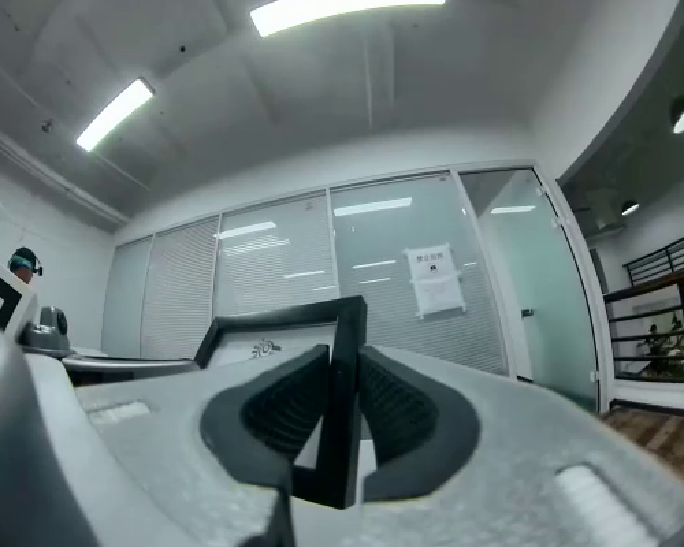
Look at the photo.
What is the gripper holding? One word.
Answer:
Frame
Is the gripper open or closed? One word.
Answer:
Closed
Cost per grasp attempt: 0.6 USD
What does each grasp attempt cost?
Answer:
Each grasp attempt costs 0.6 USD.
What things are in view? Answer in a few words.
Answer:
Gripper, black frame, glass partition, door, ceiling lights, railing, plant
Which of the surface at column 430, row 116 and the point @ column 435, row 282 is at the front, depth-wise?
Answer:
the point @ column 435, row 282
